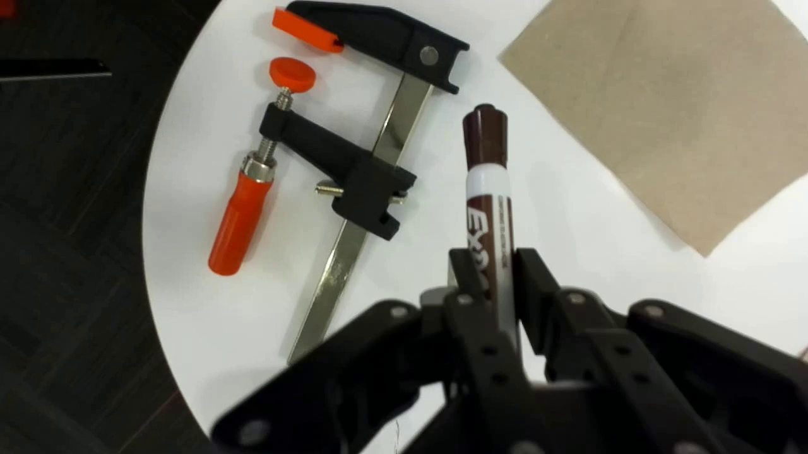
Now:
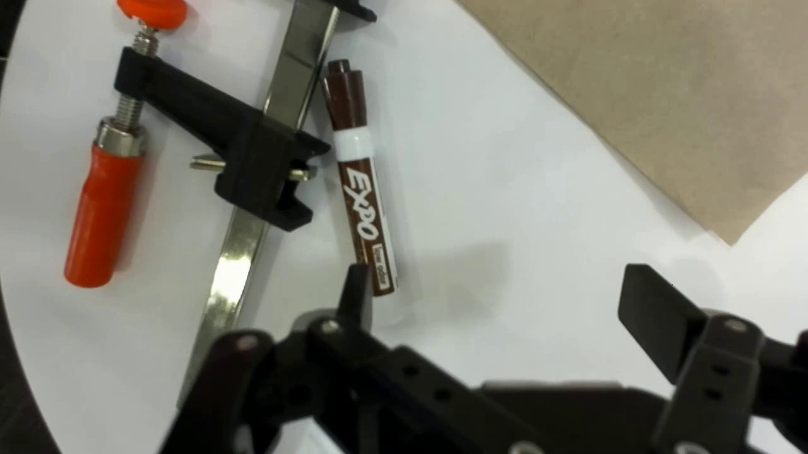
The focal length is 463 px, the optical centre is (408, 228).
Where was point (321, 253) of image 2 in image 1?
[403, 253]
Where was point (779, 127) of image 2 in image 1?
[743, 175]
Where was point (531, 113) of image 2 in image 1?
[567, 159]
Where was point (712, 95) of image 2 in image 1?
[697, 152]
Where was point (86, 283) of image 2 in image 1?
[223, 271]
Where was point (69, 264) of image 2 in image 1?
[213, 257]
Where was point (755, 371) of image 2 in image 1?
on the gripper
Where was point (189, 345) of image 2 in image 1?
[293, 319]
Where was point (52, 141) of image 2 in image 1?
[197, 165]
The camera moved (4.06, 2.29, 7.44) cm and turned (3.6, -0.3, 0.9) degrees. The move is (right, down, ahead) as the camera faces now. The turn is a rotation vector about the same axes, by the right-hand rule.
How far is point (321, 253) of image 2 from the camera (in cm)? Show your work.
Same point in image 1: (403, 253)
Lens distortion: small
Without the rotation = (403, 253) rotated by (-3.6, 0.3, -0.9) degrees = (406, 282)
Disparity in x = 406 - 321 = 85 px
Pixels from centre = 406 - 408 = -2 px
Depth = (focal length * move right - pixels from centre * move ahead) / disparity = (463 * 4.06 - (-2) * 7.44) / 85 = (1879.78 - (-14.88)) / 85 = 1894.66 / 85 = 22.3 cm
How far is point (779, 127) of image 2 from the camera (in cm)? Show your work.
Same point in image 1: (743, 175)
Lens distortion: small
Without the rotation = (743, 175) rotated by (-3.6, 0.3, -0.9) degrees = (744, 199)
Disparity in y = 199 - 127 = 72 px
Pixels from centre = 199 - 228 = -29 px
Depth = (focal length * move down - pixels from centre * move ahead) / disparity = (463 * 2.29 - (-29) * 7.44) / 72 = (1060.27 - (-215.76)) / 72 = 1276.03 / 72 = 17.7 cm
